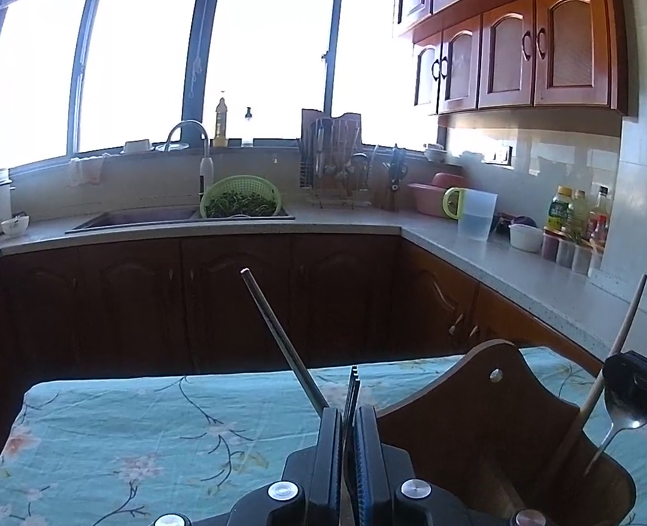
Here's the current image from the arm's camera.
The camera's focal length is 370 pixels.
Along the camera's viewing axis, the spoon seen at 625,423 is 14 centimetres out.
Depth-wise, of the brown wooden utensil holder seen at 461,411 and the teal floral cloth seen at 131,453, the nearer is the brown wooden utensil holder.
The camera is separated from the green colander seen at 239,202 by 142 centimetres.
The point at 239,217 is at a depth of 133 centimetres.
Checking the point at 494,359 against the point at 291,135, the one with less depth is the point at 494,359.
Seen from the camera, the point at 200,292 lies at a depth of 118 centimetres.
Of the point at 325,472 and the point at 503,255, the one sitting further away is the point at 503,255.
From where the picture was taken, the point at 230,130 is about 170 centimetres away.
